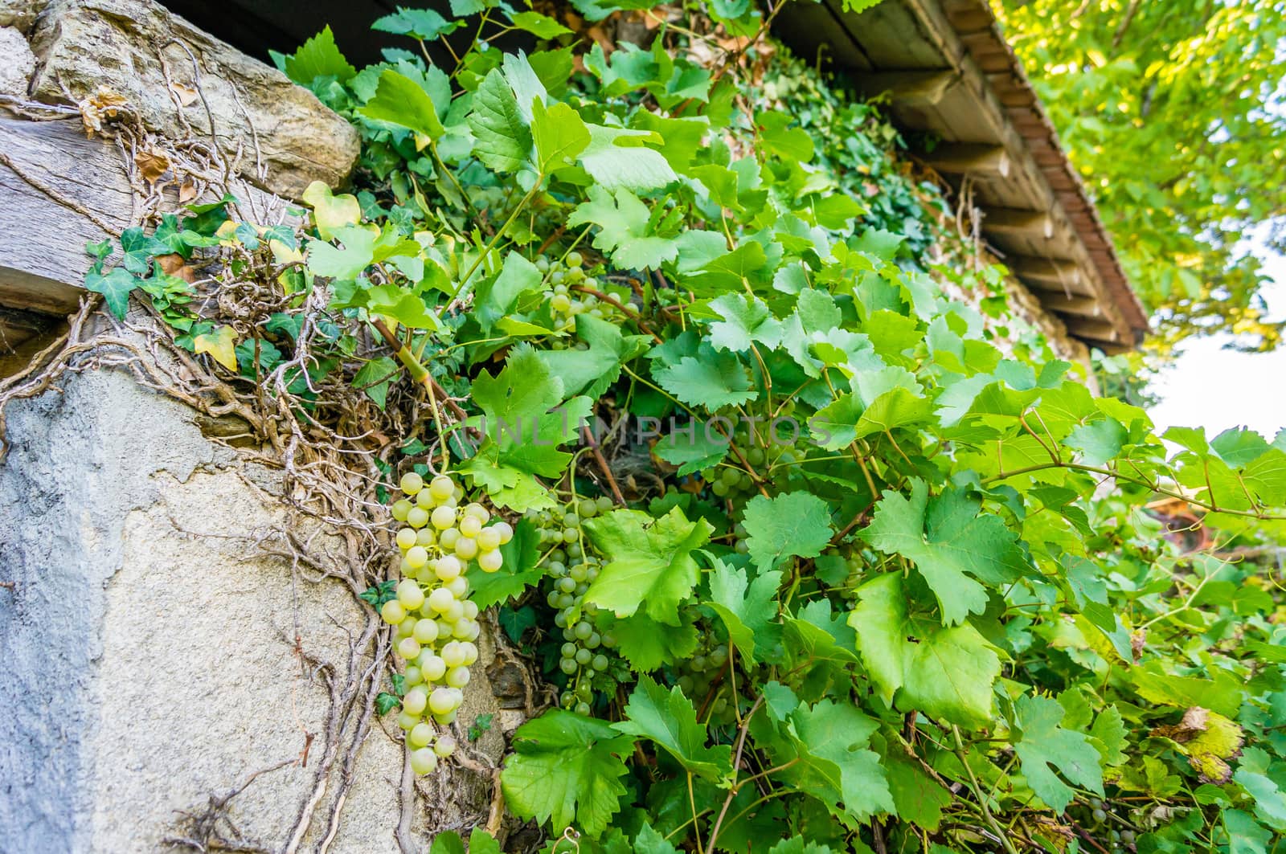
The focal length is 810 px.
- I'd like the real length of the green grape bunch at 439,606, please. Reply in plain English.
- That's around 20.0 cm.
- Give me the depth of the green grape bunch at 439,606. Reply in plain English.
- About 53.3 cm.
